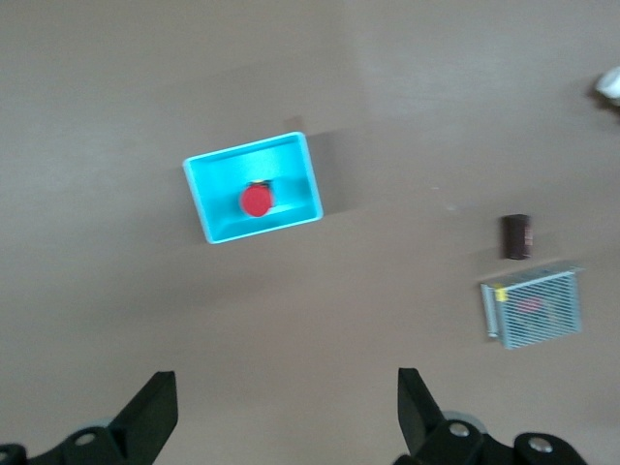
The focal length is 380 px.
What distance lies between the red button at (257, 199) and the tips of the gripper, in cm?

30.5

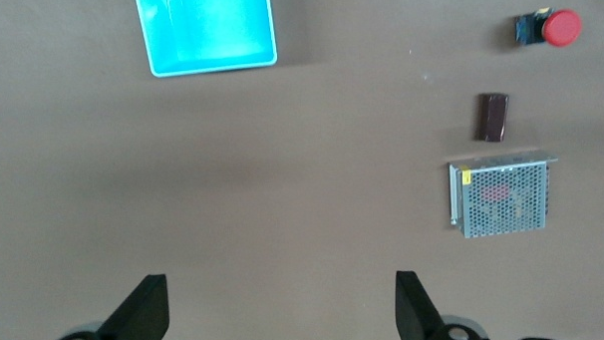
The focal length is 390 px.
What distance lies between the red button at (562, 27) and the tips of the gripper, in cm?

41.3

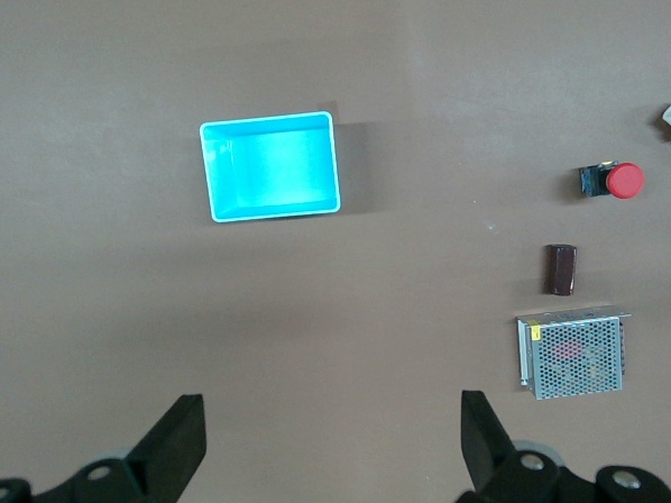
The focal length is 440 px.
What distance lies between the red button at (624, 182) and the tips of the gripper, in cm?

43.4

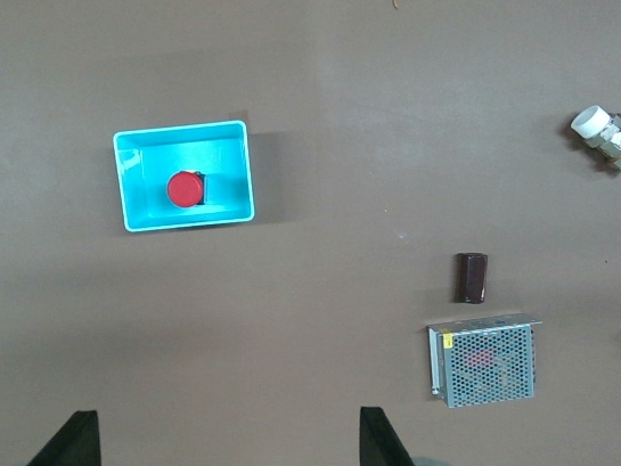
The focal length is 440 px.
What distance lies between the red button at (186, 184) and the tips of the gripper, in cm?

34.0

